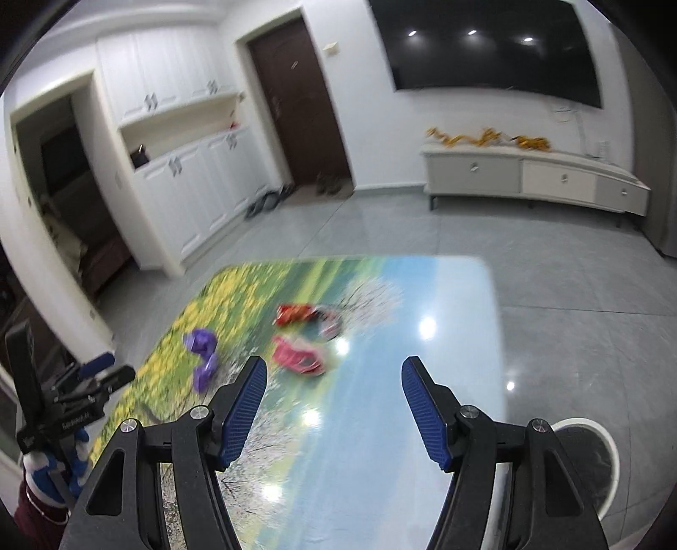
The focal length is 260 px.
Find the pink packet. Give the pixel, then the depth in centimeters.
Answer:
(296, 357), 30.5 centimeters

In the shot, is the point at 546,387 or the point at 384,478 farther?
the point at 546,387

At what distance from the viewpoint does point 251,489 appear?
202 mm

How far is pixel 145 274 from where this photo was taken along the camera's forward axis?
2.211m

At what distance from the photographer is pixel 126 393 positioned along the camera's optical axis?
0.350 meters

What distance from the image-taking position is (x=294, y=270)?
1.621ft

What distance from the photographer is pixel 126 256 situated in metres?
2.634

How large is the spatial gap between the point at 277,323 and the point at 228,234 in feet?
7.128

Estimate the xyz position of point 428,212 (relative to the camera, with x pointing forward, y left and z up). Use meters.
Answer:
(1.569, -0.617, 0.540)

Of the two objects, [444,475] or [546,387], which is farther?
[546,387]

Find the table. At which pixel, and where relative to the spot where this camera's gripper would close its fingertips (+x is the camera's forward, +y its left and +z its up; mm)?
(444, 296), offset (212, -153, 34)

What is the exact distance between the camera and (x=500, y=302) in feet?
2.834

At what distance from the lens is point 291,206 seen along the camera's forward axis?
7.703 ft

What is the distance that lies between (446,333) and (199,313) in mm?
452

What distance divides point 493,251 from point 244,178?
2.309m

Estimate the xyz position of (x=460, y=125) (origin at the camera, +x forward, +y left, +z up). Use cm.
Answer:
(132.7, -84.6, 113.5)

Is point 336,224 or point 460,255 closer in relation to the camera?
point 460,255

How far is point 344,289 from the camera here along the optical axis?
16.17 inches

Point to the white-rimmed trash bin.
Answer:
[593,462]

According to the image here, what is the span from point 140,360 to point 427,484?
1553 mm
